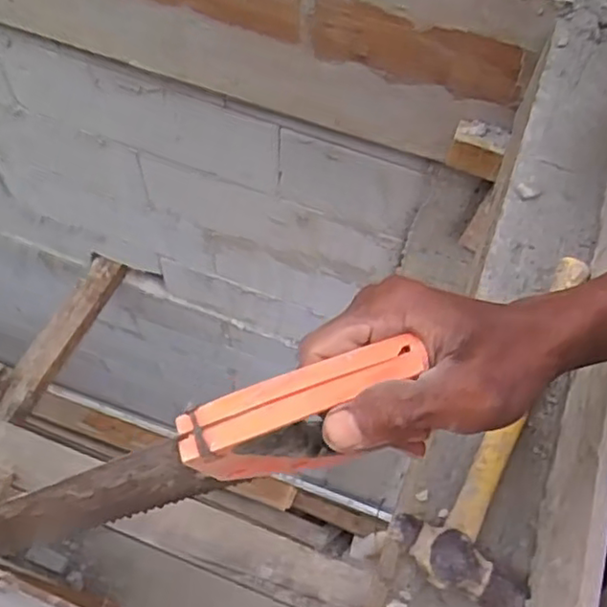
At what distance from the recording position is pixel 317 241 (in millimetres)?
1412

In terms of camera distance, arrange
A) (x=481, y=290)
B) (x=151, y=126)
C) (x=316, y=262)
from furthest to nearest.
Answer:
(x=316, y=262), (x=151, y=126), (x=481, y=290)

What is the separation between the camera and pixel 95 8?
1041 millimetres

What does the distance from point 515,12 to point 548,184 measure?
1.010 feet

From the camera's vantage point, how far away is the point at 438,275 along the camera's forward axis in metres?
1.406

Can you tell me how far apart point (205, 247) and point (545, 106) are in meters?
1.062

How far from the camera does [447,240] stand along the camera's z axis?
1250 mm

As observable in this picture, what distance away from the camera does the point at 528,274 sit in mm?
587

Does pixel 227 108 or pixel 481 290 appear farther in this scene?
pixel 227 108

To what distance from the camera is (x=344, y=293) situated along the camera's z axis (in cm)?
155.0

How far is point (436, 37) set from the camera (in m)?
0.869

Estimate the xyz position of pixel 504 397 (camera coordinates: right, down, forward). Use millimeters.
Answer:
(88, 41, 286)

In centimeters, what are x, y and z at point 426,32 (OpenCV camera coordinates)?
(16.7, -36.8, 86.5)

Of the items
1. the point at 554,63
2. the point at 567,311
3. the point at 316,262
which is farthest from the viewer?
the point at 316,262

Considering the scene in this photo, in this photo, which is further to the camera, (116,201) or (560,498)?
(116,201)

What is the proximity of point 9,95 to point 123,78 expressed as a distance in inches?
13.89

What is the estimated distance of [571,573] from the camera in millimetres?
370

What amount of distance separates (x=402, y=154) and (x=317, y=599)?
95.1 cm

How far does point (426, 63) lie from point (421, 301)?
27.66 inches

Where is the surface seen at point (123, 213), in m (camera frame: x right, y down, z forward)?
(-0.447, -0.225, 1.612)

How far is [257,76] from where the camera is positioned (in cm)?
104.8

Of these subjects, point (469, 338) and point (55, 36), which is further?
point (55, 36)

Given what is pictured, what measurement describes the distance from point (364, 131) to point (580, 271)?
603 mm
